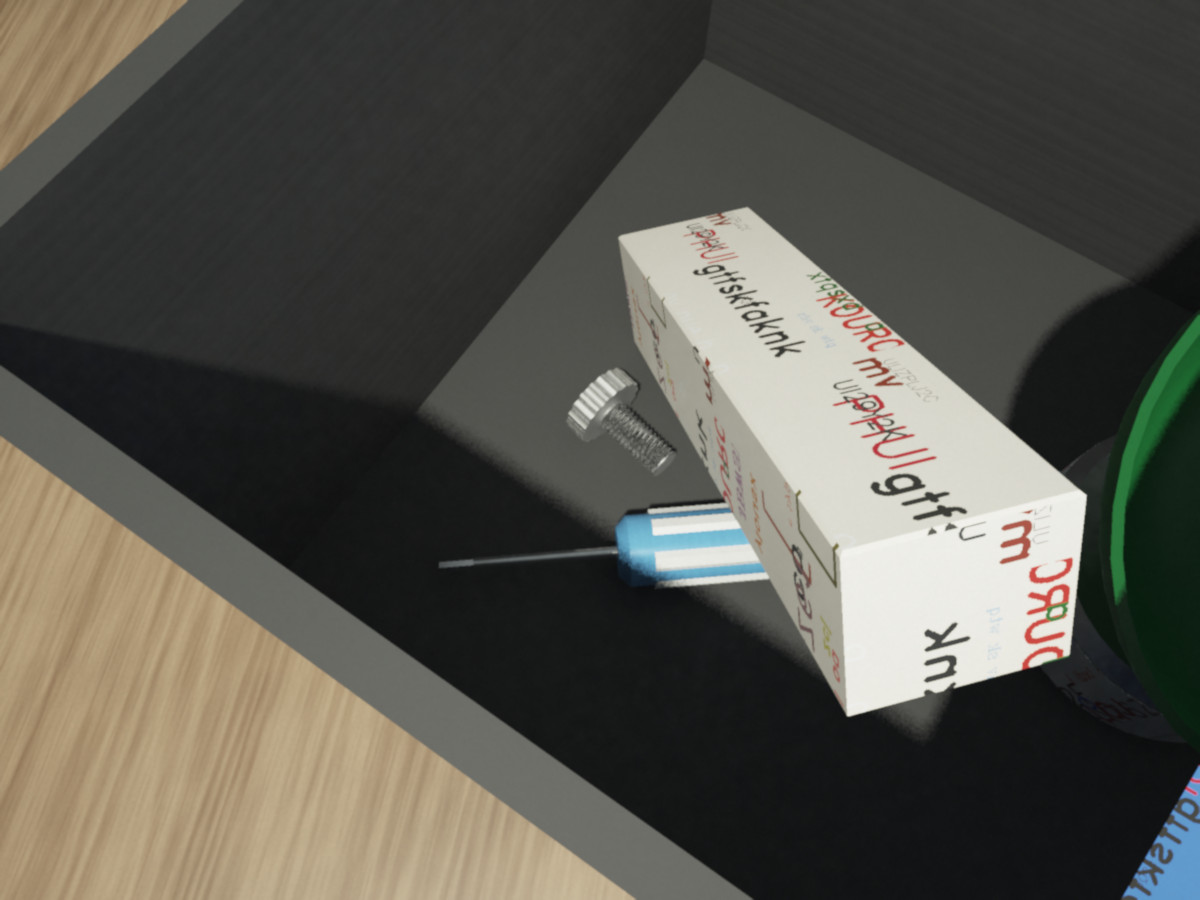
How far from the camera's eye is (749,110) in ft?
1.190

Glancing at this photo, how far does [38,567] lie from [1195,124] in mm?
360

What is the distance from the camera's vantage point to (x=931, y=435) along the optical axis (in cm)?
18.4

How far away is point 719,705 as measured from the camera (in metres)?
0.284

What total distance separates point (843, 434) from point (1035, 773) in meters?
0.149

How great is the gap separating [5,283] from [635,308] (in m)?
0.188

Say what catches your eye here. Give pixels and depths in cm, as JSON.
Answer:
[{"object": "screwdriver", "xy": [658, 550], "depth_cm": 27.9}]

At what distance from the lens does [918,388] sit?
0.199 meters

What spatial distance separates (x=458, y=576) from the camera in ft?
0.973

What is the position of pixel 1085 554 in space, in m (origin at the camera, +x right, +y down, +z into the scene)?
(0.130, 0.028, 0.265)

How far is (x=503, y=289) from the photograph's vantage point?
12.76 inches

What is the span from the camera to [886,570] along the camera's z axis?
0.533 feet

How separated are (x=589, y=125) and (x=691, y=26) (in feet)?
0.209

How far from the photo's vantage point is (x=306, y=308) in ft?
0.746

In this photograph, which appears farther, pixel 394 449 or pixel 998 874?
pixel 394 449

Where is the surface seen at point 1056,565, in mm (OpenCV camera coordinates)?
(78, 20, 169)

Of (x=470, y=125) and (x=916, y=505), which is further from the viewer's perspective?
(x=470, y=125)

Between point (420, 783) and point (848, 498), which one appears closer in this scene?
point (848, 498)
